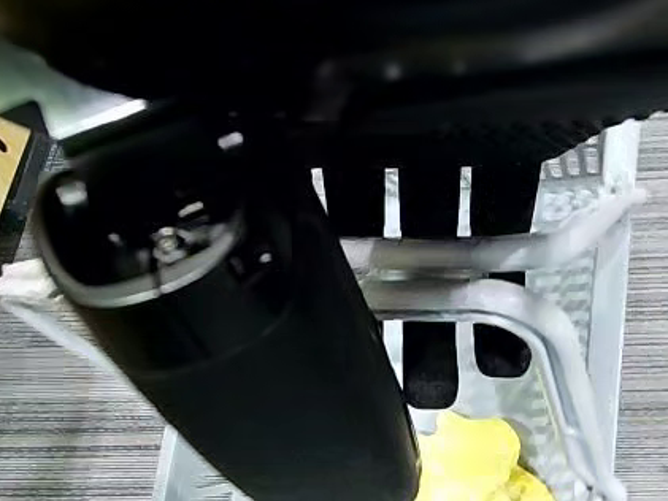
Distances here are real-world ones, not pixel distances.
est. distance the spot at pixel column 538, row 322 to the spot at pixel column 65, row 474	0.749 m.
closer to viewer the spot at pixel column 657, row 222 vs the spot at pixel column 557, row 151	The spot at pixel column 557, row 151.
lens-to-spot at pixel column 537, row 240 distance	0.098 m.
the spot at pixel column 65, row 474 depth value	0.659 m.
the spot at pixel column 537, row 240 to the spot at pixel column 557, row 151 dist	0.032 m.
